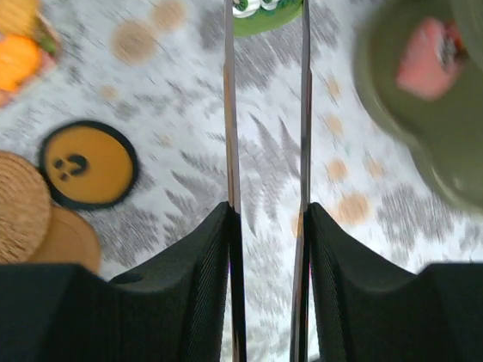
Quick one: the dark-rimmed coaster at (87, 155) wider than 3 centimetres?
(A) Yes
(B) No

(A)

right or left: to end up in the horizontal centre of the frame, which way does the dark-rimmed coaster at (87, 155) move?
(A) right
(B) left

(A)

